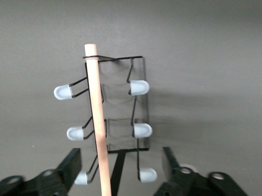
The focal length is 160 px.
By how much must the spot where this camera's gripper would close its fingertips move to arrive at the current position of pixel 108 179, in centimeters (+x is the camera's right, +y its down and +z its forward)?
(-2.4, 5.2, 6.0)

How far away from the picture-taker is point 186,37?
341 millimetres

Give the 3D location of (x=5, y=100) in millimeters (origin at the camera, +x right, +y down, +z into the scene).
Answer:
(-317, 1, 391)

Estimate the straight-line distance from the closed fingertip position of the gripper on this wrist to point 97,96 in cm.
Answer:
8.0

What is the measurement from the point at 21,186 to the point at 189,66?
34.6 cm

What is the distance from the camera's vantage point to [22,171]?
1.403 feet

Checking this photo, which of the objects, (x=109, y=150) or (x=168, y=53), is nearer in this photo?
(x=168, y=53)

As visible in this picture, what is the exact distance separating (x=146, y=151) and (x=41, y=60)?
33.2 centimetres

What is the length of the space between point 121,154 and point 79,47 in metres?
0.27

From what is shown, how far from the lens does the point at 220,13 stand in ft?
1.08

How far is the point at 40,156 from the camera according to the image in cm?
41.6

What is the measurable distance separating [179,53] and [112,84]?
0.16 metres

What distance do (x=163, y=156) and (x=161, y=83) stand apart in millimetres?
236

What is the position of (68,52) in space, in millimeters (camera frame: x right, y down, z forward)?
(-145, -108, 361)

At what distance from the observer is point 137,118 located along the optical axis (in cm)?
38.2

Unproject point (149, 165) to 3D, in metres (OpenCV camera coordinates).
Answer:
(0.045, 0.167, 0.403)

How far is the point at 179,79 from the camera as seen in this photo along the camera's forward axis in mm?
359

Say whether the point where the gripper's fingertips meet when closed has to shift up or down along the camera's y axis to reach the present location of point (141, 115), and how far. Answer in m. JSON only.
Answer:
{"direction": "up", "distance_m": 0.024}

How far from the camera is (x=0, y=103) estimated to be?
0.39m

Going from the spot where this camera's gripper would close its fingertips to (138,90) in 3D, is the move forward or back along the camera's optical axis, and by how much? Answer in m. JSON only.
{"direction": "forward", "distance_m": 0.051}

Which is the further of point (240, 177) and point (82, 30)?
point (240, 177)

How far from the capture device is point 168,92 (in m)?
0.37

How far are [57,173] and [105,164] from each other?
0.11 m

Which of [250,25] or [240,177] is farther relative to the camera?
[240,177]

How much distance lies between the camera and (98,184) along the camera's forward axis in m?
0.42
